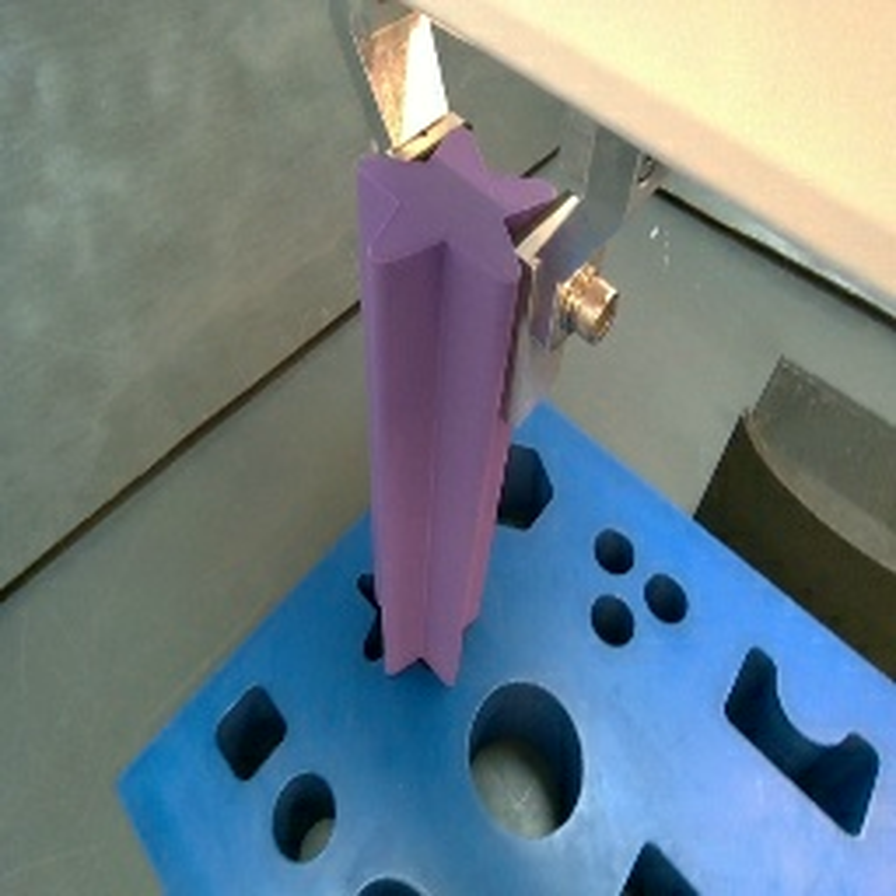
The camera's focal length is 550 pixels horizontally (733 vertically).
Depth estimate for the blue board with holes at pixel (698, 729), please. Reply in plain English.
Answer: 20.9 cm or so.
